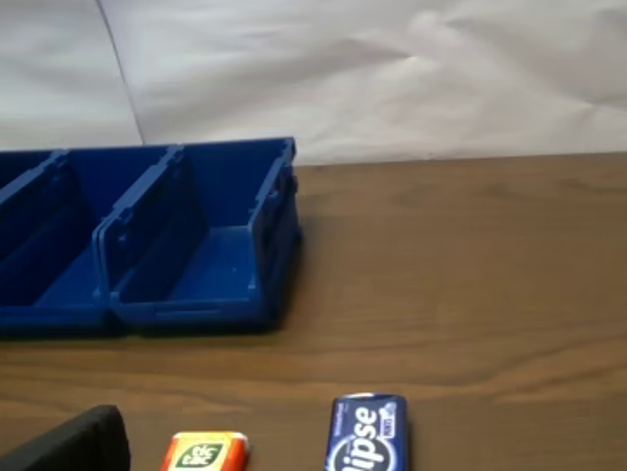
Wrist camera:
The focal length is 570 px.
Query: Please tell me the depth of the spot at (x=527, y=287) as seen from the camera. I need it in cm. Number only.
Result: 39.2
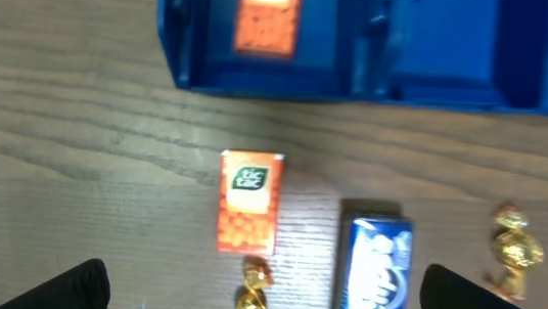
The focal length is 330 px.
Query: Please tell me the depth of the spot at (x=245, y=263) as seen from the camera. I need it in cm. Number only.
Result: 21.8
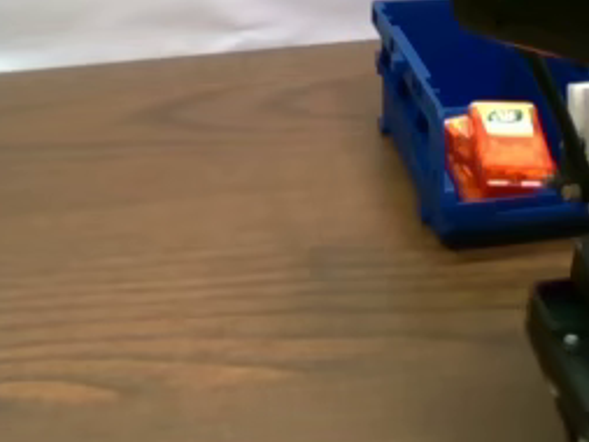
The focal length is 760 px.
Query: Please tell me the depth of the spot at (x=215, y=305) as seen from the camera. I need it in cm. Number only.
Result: 37.2
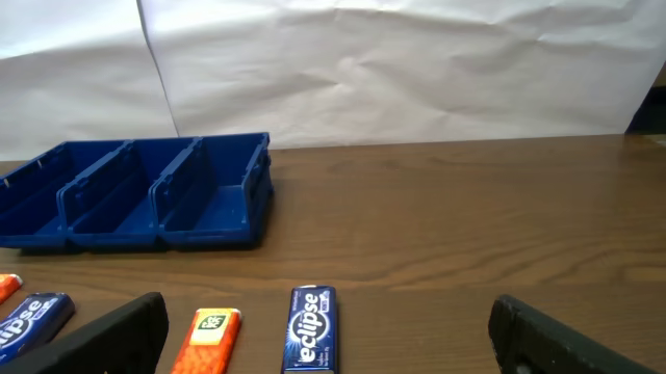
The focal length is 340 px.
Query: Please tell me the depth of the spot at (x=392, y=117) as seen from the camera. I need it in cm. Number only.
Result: 57.5
